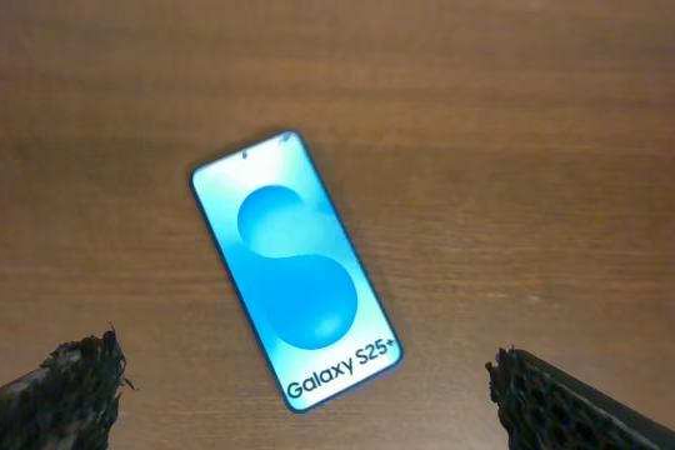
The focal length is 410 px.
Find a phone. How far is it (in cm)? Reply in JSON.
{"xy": [324, 331], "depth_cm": 24.3}
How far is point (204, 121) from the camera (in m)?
0.271
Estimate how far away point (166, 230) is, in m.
0.256
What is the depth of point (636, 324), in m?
0.268
